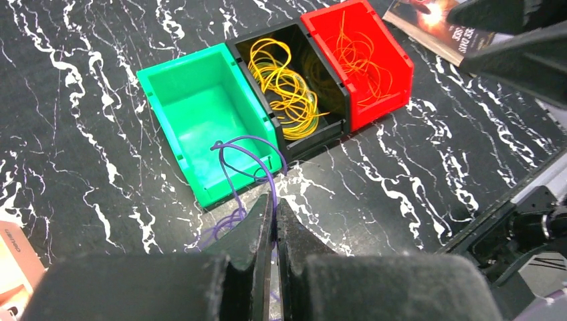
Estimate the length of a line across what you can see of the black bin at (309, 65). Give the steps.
Actual size ≈ 18.3 cm
Opposite edges: (267, 28), (326, 144)
Size in pixels = √((326 − 267)² + (144 − 28)²) = 130 px
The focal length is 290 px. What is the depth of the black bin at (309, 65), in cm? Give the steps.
Depth = focal length × actual size / size in pixels = 290 × 18.3 / 130 = 40.8 cm
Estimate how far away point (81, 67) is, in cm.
42.6
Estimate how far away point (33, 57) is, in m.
0.42
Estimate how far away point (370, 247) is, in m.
0.42
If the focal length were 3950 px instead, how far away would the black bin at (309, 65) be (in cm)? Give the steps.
Depth = focal length × actual size / size in pixels = 3950 × 18.3 / 130 = 556.0 cm
